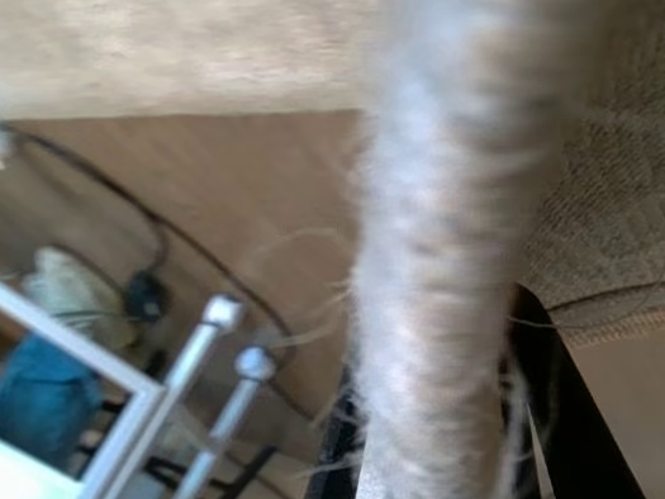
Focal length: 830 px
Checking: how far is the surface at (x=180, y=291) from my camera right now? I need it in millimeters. 1118
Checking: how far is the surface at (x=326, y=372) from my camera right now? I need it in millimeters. 1112
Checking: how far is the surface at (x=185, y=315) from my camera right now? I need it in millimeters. 1208
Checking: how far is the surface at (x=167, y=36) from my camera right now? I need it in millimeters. 615
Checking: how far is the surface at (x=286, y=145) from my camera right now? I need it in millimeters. 671
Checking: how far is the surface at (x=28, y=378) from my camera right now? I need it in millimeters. 1258
